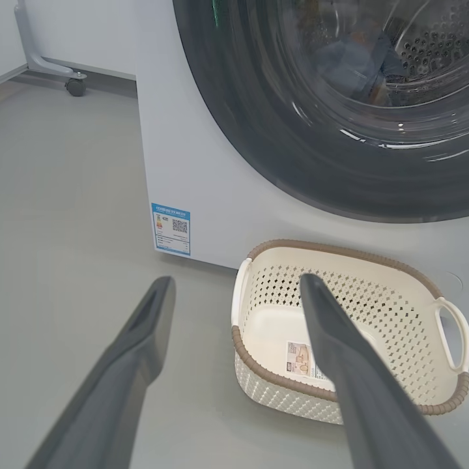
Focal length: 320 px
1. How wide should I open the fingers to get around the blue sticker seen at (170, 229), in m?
0.061 meters
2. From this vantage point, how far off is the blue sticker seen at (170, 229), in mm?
533 millimeters
